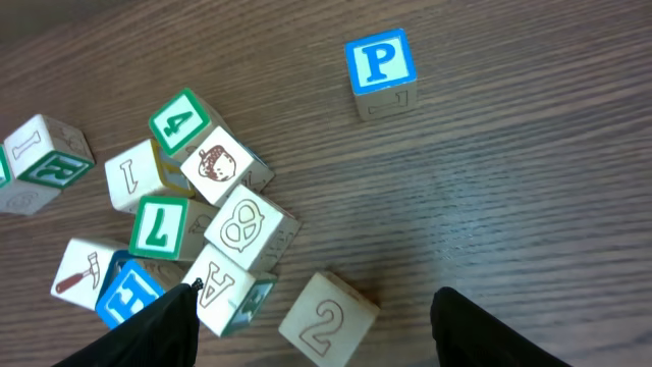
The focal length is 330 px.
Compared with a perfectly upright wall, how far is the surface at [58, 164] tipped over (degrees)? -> 1
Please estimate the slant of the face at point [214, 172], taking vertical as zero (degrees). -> 89
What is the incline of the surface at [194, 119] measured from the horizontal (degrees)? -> 1
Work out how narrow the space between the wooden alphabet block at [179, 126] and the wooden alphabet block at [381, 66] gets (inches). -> 2.9
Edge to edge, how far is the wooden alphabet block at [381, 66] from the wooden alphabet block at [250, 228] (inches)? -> 2.4
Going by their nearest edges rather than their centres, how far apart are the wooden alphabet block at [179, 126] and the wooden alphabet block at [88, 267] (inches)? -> 2.0
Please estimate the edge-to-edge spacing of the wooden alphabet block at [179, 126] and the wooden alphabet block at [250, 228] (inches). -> 1.4
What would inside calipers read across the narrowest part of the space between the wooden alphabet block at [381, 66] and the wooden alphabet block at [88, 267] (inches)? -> 5.4
